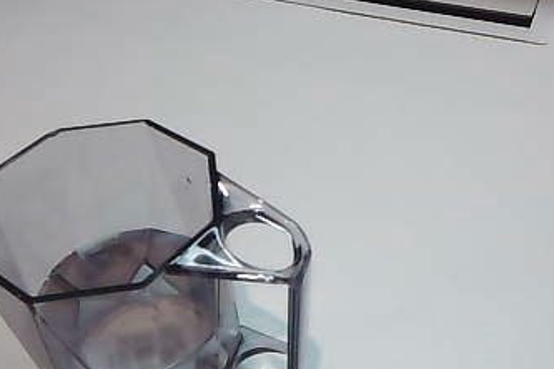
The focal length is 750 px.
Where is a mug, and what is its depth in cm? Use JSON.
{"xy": [95, 246], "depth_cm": 28.3}
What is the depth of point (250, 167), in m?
0.40
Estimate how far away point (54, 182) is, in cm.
25.9
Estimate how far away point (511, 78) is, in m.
0.44
